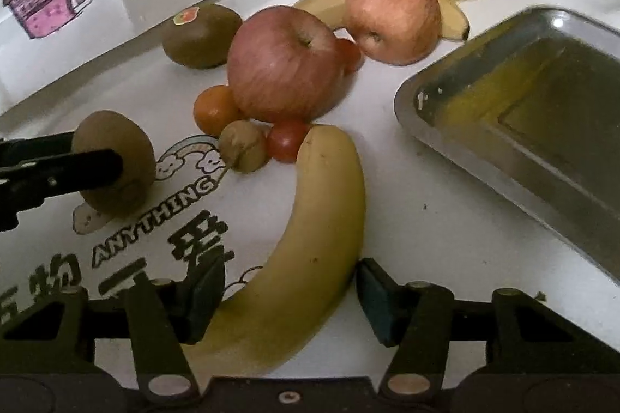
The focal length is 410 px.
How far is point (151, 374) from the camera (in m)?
0.06
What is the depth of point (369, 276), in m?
0.12
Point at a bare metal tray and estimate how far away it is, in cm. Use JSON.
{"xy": [601, 137], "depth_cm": 18.2}
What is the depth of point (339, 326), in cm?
16.0
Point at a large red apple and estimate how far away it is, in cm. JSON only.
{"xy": [283, 58], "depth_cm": 20.8}
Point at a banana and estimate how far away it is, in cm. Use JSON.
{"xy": [274, 316], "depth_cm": 12.2}
